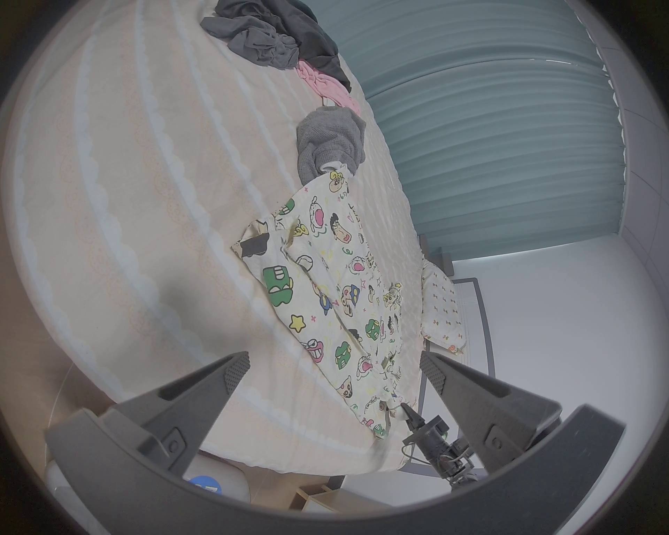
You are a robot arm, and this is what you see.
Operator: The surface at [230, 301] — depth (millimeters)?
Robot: 162 millimetres
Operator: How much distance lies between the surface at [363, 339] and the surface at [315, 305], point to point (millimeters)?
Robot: 190 millimetres
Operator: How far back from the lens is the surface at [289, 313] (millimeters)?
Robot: 206 millimetres
